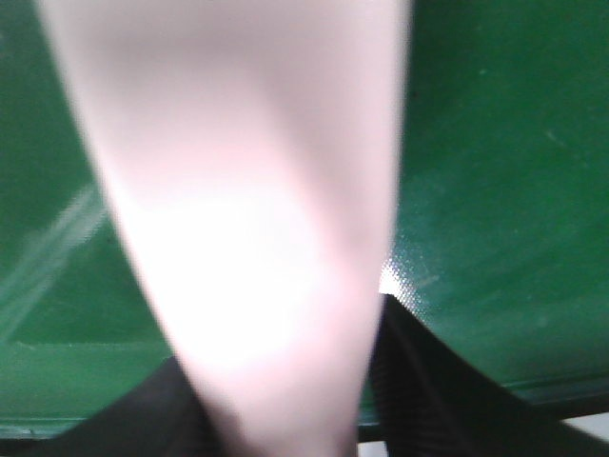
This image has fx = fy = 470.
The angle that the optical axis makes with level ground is 55°.
